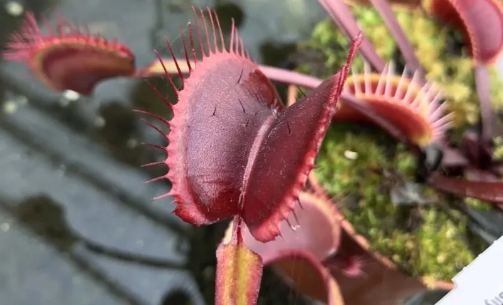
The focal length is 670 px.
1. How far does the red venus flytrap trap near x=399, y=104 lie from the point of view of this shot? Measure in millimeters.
I'd say 138 millimeters.
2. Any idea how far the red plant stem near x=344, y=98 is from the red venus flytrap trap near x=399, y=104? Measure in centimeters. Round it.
It's about 1 centimeter.
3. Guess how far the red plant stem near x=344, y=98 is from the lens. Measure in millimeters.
It's 137 millimeters away.
